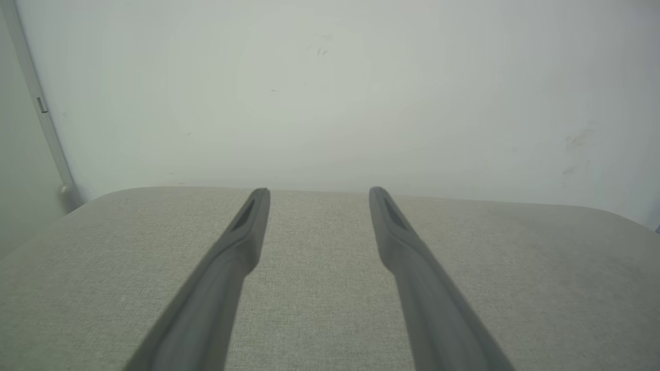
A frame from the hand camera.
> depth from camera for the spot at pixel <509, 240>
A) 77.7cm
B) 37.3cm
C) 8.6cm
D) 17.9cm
B
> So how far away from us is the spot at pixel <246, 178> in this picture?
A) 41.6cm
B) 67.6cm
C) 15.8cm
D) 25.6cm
B
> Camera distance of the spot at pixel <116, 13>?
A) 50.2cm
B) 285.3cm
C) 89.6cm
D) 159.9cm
A
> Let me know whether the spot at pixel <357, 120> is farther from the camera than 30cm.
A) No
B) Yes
B
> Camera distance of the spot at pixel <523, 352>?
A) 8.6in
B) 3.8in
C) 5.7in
A
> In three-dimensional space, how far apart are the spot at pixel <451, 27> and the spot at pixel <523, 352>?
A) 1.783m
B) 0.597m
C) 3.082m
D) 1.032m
B
